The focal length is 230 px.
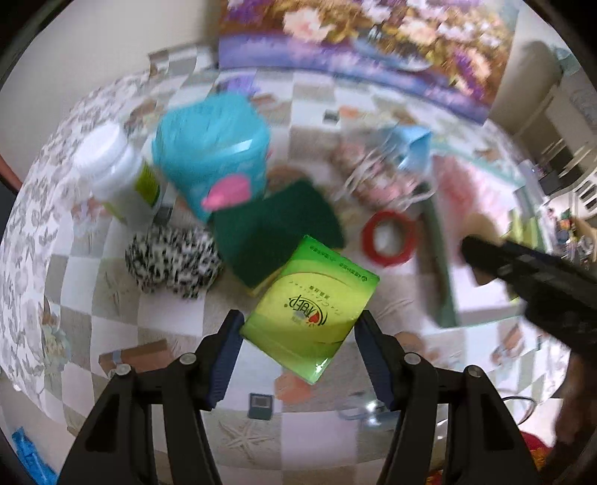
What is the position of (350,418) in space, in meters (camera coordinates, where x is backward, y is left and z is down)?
(-0.158, -0.046, 0.140)

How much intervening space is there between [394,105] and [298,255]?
1.171ft

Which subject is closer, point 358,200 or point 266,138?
point 266,138

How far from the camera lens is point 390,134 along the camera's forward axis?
0.624 feet

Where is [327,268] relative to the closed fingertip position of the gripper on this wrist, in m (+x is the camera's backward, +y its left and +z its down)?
(0.016, -0.015, -0.029)

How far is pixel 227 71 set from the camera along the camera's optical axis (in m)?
0.30

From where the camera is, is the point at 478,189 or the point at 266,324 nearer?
the point at 266,324

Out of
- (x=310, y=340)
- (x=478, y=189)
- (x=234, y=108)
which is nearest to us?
(x=310, y=340)

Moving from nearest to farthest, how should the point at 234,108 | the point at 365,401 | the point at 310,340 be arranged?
the point at 310,340, the point at 234,108, the point at 365,401

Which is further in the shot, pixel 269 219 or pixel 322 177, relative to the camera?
pixel 322 177

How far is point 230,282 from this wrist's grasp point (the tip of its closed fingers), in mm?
80

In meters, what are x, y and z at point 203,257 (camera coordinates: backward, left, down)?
(-0.172, 0.075, 0.001)

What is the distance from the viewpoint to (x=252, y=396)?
0.16 m

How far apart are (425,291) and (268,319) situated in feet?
0.56

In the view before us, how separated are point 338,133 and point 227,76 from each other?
236 mm

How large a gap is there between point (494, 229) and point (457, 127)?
0.36 m

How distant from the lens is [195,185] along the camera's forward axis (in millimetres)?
142

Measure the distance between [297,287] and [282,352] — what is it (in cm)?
3.3

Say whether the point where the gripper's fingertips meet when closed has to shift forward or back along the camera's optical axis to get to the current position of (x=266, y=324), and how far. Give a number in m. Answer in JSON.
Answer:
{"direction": "back", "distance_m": 0.024}

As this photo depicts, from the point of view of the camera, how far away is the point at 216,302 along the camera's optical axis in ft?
0.59

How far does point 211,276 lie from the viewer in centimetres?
17.4

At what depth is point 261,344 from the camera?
10.3 cm

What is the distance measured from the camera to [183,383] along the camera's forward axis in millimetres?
61

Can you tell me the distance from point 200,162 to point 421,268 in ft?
0.71

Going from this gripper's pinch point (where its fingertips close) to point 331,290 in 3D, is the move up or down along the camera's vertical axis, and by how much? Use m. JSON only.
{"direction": "up", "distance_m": 0.018}

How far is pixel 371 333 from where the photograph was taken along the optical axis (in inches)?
3.69

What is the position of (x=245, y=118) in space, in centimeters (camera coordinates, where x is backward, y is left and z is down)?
(-13.9, 3.7, -9.8)
